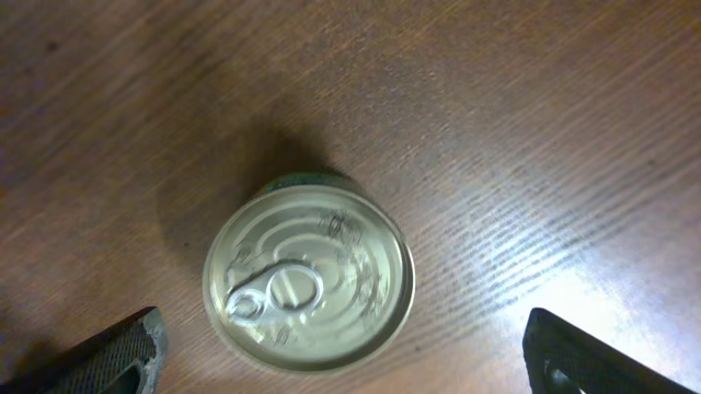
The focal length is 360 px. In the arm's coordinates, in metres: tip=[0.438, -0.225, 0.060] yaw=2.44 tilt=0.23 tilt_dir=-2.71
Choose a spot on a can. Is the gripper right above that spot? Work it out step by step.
Can: at (308, 277)
Where the gripper would land: (337, 270)
Offset right in the picture ≈ -0.011 m
Offset up in the picture ≈ -0.003 m
Picture right, in the arm's axes = (cos(yaw), sin(yaw)) = (cos(2.44), sin(2.44)) = (-0.764, 0.645)
Picture up, in the arm's axes = (-sin(yaw), cos(yaw)) = (-0.645, -0.764)
Move = offset right · picture right + offset up · picture up = -0.011 · (-0.764, 0.645) + (-0.003) · (-0.645, -0.764) = (0.010, -0.005) m
Target = tip + move = (0.438, -0.225) + (0.010, -0.005) = (0.448, -0.230) m
Distance to move = √(0.010² + (-0.005)²) = 0.011 m
Lined up (within 0.02 m)? 0.011 < 0.02, so yes
